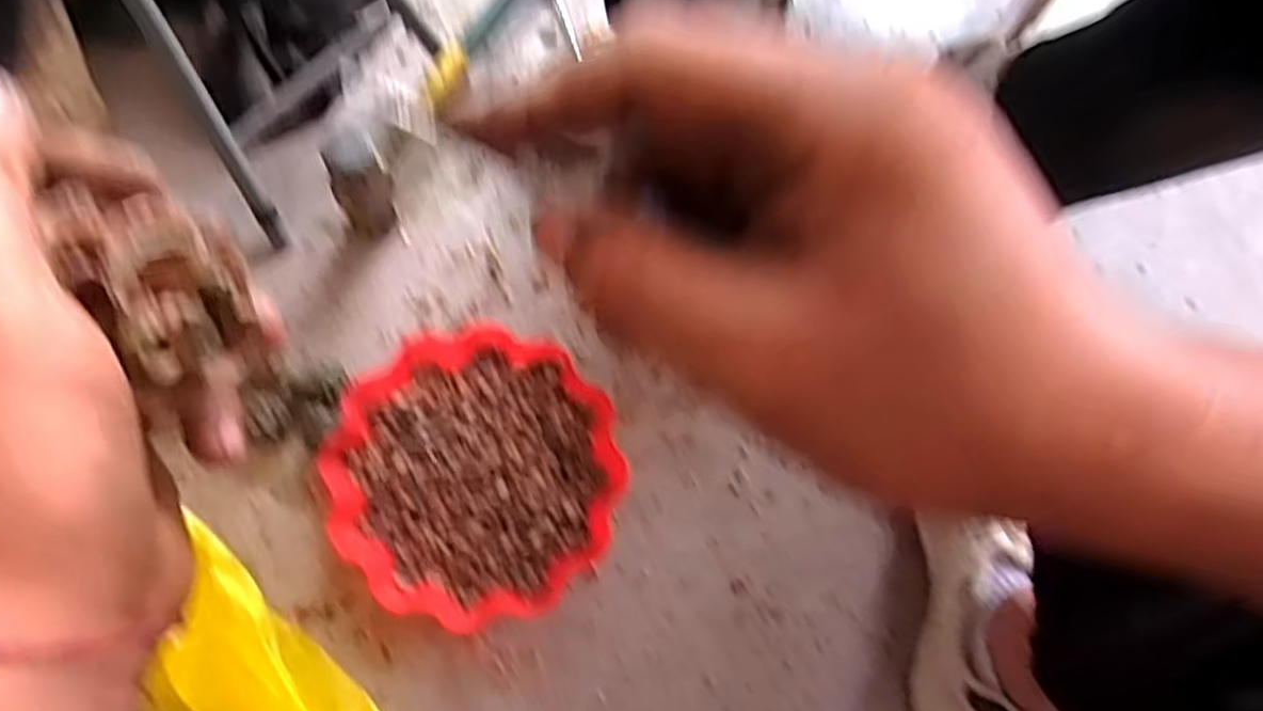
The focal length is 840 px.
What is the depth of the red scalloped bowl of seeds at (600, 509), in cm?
69.7
